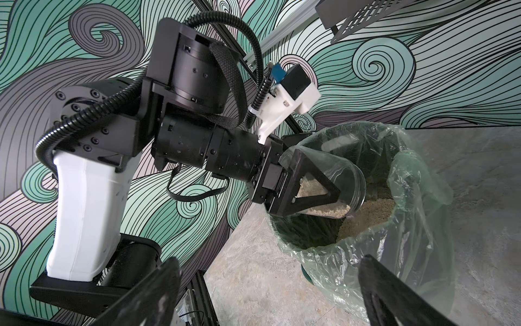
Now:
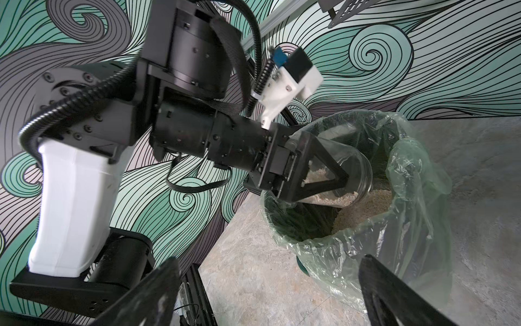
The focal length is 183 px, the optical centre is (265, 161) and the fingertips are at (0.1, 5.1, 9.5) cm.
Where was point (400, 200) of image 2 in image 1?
[399, 210]
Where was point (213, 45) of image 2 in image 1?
[212, 66]
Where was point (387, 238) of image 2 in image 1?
[387, 247]
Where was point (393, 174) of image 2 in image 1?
[393, 184]
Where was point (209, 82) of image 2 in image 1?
[208, 99]
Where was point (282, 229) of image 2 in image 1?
[287, 237]
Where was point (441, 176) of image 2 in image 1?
[441, 187]
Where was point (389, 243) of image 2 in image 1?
[389, 252]
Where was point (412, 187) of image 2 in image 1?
[412, 198]
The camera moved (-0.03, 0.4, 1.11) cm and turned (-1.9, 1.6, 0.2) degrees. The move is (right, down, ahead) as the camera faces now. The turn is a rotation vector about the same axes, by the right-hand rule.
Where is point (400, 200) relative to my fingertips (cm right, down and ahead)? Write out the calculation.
Match in image 1: (399, 210)
Lens distortion: small, but non-square pixels can throw off triangulation
Depth by eye ≈ 15.8 cm
Right of the camera ≈ 11.7 cm
Down from the camera ≈ 3.2 cm
From the fingertips = (right, down, depth) − fingertips = (11.7, 3.2, 15.8) − (0.1, 5.1, 9.5) = (11.6, -1.9, 6.3) cm
Between the fingers? no
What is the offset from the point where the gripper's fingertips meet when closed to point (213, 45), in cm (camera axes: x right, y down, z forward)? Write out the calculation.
Match in image 1: (212, 66)
Lens distortion: small
Corrected for the turn = (212, 66) rotated by (1.9, -1.6, -0.2) degrees = (205, 57)
Disparity in y = 57 − 45 = 12 px
Pixels from centre = 57 − 161 = -104 px
Depth = (focal length × move down − pixels from centre × move ahead) ÷ disparity = (183 × 0.4 − (-104) × 1.11) ÷ 12 = (73.2 − (-115.44)) ÷ 12 = 188.64 ÷ 12 = 15.7 cm
Right of the camera ≈ -4.5 cm
Down from the camera ≈ -9.3 cm
From the fingertips = (right, down, depth) − fingertips = (-4.5, -9.3, 15.7) − (0.1, 5.1, 9.5) = (-4.6, -14.4, 6.2) cm
Between the fingers? no
